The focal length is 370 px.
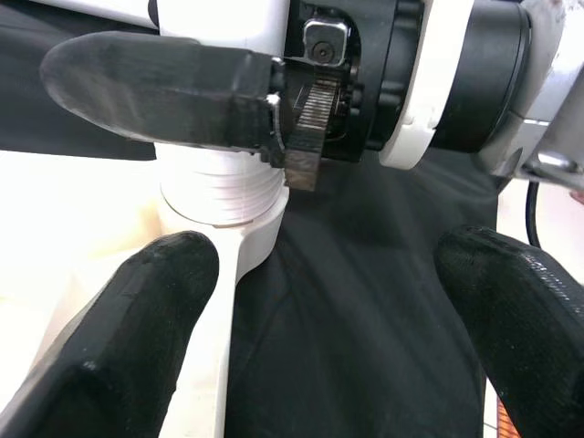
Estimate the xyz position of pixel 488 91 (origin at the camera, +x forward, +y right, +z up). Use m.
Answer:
(0.093, 0.049, 0.031)

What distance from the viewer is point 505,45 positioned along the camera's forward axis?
90 millimetres

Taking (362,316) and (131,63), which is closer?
(131,63)

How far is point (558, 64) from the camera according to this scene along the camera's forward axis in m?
0.083

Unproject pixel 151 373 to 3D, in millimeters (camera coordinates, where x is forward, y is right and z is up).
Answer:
(64, -24, -27)

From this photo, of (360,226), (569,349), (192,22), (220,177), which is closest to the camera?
(569,349)

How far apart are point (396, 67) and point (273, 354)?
0.127 m

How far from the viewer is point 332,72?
0.093 metres

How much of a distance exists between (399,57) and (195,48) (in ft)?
0.154

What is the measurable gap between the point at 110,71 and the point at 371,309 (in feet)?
0.518

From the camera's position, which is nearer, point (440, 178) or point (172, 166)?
point (172, 166)

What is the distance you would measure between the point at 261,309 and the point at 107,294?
11.9 centimetres

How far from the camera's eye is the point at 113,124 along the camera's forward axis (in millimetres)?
85

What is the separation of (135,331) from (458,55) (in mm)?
89

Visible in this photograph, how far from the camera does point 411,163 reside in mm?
104

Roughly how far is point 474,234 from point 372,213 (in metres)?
0.148

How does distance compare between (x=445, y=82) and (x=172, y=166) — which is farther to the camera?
(x=172, y=166)

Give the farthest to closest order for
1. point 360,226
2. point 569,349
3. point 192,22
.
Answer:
point 360,226 > point 192,22 > point 569,349

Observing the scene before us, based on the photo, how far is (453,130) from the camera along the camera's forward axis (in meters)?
0.099

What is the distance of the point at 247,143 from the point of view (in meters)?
0.083

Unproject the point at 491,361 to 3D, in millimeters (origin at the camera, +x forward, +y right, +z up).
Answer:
(76, 41, -30)

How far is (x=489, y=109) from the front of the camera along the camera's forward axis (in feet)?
0.312

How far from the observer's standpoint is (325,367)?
166 millimetres
